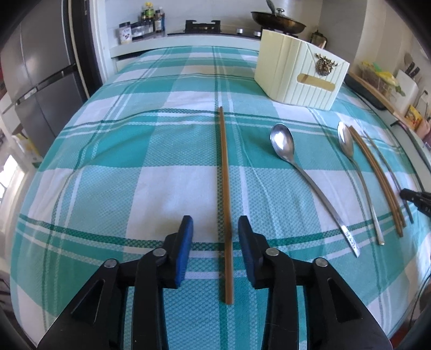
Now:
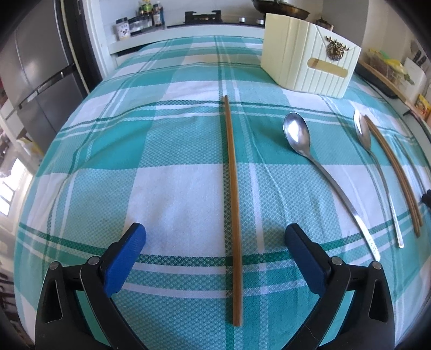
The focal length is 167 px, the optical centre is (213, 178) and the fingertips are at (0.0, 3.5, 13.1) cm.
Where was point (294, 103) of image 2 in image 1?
[282, 115]
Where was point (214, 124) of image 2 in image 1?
[210, 132]
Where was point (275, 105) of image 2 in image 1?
[265, 116]
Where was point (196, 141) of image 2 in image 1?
[194, 146]
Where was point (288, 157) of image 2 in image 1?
[274, 162]
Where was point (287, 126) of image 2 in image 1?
[273, 135]
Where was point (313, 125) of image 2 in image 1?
[298, 135]
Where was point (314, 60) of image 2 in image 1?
[303, 75]
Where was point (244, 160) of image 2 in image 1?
[235, 163]
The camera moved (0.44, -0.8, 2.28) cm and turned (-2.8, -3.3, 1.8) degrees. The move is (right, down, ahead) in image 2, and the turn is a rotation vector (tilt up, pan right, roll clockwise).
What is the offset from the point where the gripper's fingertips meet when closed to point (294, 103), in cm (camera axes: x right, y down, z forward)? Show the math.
Match in image 1: (282, 115)
Lens distortion: too large to triangulate
Depth ≈ 19.9 cm
Right of the camera ≈ 11.4 cm
Down from the camera ≈ -10.5 cm
Offset = (right, down, depth) − fingertips = (11.4, -10.5, 19.9) − (0.0, 3.5, 13.1) = (11.4, -14.0, 6.8) cm
Would the fingertips close on that exact spot? no
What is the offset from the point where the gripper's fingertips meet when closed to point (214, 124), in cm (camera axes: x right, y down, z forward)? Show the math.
Match in image 1: (210, 132)
Lens distortion: small
With the camera's turn undone = (210, 132) rotated by (2.8, 3.3, -1.8) degrees = (218, 123)
Shift in x = 218 − 214 = 4 px, too small to triangulate
Depth ≈ 16.9 cm
Right of the camera = (x − centre x) × depth / focal length = (214 − 213) × 16.9 / 167 = 0.1 cm
Down from the camera = (y − centre y) × depth / focal length = (124 − 178) × 16.9 / 167 = -5.5 cm
Offset = (right, down, depth) − fingertips = (0.1, -5.5, 16.9) − (0.0, 3.5, 13.1) = (0.1, -9.0, 3.8) cm
Would the fingertips close on that exact spot? no
